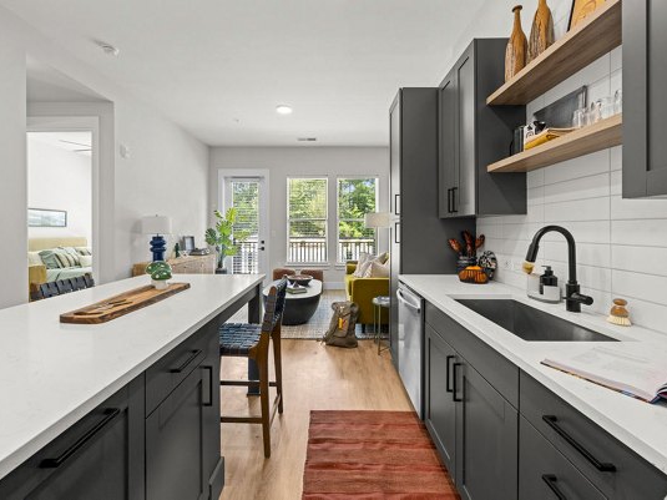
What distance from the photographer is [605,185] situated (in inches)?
60.3

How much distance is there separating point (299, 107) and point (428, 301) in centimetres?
390

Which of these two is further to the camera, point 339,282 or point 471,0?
point 339,282

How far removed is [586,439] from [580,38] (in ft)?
4.47

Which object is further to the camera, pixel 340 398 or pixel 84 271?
pixel 84 271

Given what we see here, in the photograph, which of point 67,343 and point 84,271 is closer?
point 67,343

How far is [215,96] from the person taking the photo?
4.74 metres

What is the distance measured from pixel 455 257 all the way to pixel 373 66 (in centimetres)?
224

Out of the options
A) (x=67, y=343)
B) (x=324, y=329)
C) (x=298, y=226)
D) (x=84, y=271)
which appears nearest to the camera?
(x=67, y=343)

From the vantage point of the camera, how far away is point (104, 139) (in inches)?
167

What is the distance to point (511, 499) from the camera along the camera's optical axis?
111 centimetres

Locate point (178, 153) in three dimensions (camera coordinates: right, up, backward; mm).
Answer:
(-2518, 1562, -6084)

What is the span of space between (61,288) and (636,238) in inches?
121

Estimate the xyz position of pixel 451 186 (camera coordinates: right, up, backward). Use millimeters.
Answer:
(819, 440, -2605)

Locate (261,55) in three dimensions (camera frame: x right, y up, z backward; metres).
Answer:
(-0.70, 1.87, -3.60)

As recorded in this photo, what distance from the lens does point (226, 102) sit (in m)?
4.96

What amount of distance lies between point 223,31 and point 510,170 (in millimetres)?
2608

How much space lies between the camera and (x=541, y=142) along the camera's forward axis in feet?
5.45

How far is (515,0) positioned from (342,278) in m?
5.93

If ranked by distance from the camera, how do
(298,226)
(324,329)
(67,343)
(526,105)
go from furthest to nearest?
1. (298,226)
2. (324,329)
3. (526,105)
4. (67,343)

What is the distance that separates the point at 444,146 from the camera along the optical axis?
2.77 meters

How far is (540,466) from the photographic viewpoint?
0.95 m

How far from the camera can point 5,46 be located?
284 centimetres
